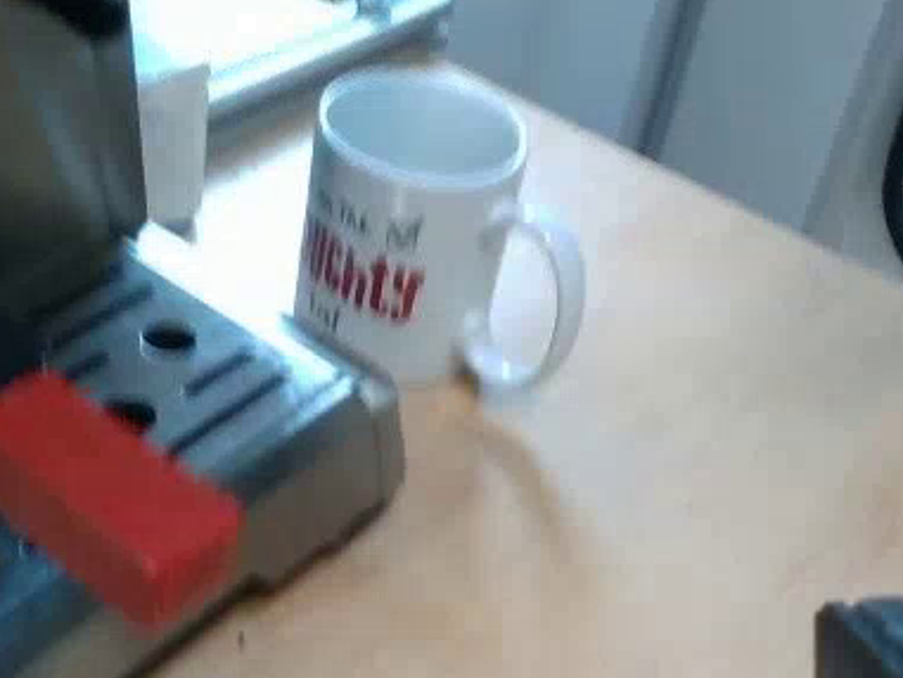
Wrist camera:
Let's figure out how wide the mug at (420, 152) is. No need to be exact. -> Approximately 101 mm.
